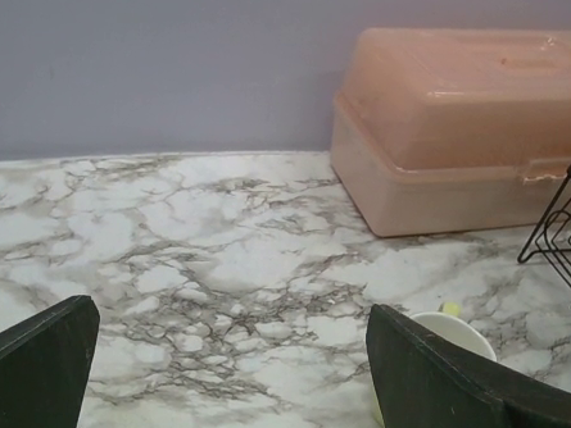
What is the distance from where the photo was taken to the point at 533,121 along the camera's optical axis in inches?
24.13

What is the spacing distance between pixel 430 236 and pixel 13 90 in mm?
600

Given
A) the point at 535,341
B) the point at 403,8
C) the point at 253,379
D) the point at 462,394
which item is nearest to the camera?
the point at 462,394

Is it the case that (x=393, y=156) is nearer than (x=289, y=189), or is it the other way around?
(x=393, y=156)

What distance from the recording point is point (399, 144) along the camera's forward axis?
1.963 ft

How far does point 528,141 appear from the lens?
62.8 centimetres

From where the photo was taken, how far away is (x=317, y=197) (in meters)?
0.74

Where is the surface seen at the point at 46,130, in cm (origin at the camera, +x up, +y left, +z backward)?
(12.1, 34.3, -70.5)

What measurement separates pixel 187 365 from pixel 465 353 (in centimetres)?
42.6

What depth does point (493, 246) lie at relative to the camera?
0.71 meters

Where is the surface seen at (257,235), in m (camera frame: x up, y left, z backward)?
(-0.028, 0.038, -0.658)

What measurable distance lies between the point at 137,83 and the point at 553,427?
2.323 ft

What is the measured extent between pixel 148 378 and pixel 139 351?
33mm

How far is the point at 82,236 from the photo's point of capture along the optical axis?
60.8 cm

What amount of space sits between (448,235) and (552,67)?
24.5 cm

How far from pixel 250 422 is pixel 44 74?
517mm

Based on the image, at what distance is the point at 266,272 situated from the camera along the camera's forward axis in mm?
609

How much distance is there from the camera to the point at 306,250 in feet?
2.13

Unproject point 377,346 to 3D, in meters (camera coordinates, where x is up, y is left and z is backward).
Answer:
(-0.037, -0.025, -0.138)

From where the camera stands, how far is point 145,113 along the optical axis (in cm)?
72.9

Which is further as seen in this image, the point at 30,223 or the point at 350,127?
the point at 350,127

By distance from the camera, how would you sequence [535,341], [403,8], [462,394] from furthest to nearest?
[403,8]
[535,341]
[462,394]

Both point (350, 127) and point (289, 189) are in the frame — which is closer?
point (350, 127)
